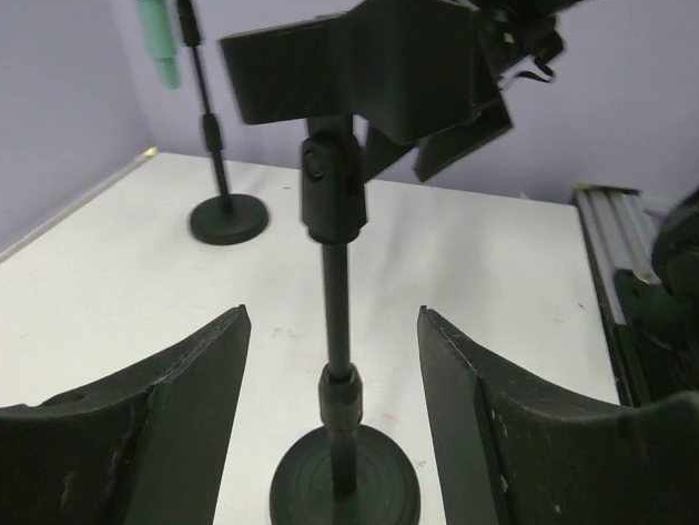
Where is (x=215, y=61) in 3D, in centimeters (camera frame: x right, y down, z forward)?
(-21.2, -31.9, 68.9)

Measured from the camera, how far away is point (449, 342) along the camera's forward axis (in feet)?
0.358

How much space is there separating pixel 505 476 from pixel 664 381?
1.383 feet

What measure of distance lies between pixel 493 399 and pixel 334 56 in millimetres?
95

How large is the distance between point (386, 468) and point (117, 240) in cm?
45.8

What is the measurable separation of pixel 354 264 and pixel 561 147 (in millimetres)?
371

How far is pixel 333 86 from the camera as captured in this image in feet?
0.401

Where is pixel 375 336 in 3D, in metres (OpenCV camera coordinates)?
(0.026, 0.075, 0.441)

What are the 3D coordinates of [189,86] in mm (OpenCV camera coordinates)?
(-268, -295, 726)

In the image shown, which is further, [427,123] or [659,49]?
[659,49]

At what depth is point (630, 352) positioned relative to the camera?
424mm

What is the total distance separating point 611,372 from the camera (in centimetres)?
40.6

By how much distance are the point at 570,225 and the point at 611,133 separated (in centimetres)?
15.0

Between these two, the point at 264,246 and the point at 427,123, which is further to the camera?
the point at 264,246

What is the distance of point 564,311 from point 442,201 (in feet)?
0.822

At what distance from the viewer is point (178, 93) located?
0.739 meters

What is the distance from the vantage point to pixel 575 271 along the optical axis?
1.708 ft

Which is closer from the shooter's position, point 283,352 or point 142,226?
point 283,352

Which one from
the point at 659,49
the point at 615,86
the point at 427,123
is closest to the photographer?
the point at 427,123

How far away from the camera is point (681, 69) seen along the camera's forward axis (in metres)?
0.547

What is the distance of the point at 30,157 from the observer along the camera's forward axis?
57.9cm

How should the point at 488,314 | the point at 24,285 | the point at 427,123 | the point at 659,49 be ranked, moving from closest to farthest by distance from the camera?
1. the point at 427,123
2. the point at 488,314
3. the point at 24,285
4. the point at 659,49

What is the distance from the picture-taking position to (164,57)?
0.473 metres
